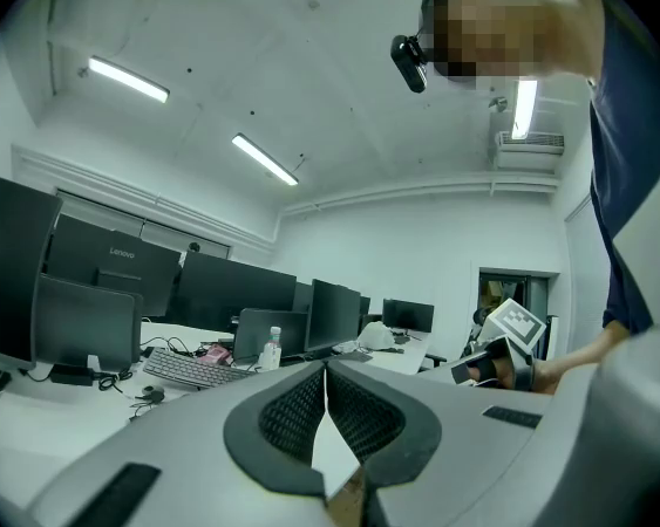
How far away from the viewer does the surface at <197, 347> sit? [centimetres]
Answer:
65.5
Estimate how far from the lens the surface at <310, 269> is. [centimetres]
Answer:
337.1
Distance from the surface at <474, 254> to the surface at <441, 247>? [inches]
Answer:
18.3
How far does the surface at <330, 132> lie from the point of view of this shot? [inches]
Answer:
92.0
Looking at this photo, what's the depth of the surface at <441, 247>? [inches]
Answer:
90.8
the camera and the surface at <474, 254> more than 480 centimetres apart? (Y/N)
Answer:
N
